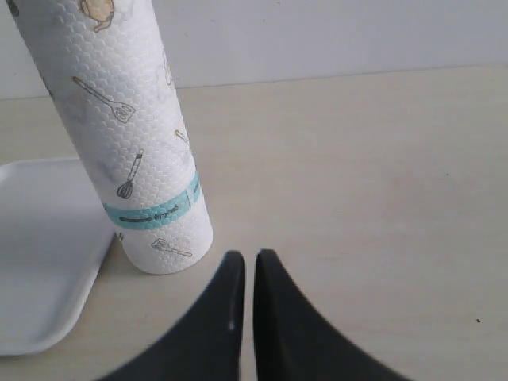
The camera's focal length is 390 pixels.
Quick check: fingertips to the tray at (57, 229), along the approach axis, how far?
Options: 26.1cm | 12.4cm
26.1cm

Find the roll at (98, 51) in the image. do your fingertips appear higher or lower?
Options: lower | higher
lower

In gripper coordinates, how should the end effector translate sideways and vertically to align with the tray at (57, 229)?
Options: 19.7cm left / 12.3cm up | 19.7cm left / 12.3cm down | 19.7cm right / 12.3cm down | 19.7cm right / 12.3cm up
19.7cm left / 12.3cm down

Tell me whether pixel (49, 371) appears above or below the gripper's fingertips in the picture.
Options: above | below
below

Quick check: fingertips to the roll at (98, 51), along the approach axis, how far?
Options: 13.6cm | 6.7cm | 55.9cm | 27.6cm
13.6cm

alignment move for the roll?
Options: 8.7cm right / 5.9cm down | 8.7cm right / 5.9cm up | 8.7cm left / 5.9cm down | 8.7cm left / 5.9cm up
8.7cm left / 5.9cm up

